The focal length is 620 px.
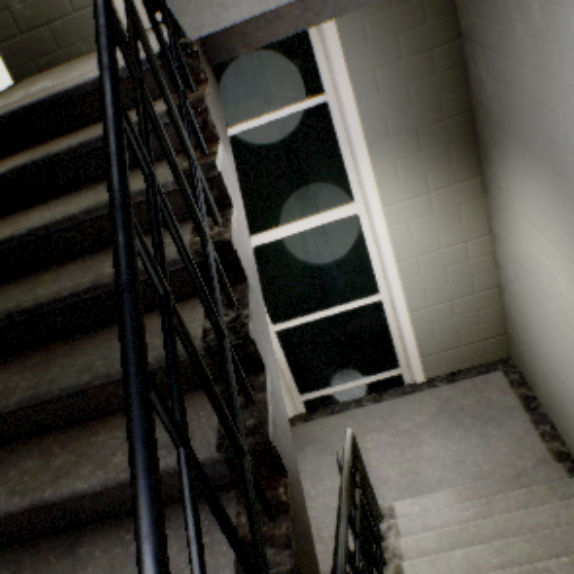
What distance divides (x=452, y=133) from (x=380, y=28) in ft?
3.00

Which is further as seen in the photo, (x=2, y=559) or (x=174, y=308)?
(x=2, y=559)

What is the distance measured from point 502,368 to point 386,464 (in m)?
1.43

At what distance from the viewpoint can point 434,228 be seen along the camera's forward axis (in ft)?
16.7

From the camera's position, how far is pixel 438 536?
3.68 meters

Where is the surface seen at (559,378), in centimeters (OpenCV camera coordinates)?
(187, 65, 435)

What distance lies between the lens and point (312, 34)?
4.53m

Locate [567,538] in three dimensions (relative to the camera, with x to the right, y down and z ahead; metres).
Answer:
(1.47, 1.33, 3.25)

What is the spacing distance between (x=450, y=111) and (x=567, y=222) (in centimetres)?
159

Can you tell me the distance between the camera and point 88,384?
195 cm

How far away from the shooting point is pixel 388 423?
5417mm

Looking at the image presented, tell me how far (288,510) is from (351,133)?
3.49m

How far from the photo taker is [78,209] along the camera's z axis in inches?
92.4

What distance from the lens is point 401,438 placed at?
5.21 m

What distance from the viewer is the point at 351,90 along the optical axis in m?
4.54

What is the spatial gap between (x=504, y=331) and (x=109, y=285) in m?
4.29

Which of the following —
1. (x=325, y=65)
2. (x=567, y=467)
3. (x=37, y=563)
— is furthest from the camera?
(x=325, y=65)

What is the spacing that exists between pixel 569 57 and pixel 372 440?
3.38 m

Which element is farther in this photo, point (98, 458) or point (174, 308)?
point (98, 458)

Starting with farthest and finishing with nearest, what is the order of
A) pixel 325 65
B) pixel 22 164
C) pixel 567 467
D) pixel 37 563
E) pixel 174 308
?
pixel 325 65 → pixel 567 467 → pixel 22 164 → pixel 37 563 → pixel 174 308

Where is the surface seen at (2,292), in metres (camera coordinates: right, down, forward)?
(-1.10, 0.03, 2.36)

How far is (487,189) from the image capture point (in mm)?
4873

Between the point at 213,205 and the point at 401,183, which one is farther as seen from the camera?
the point at 401,183
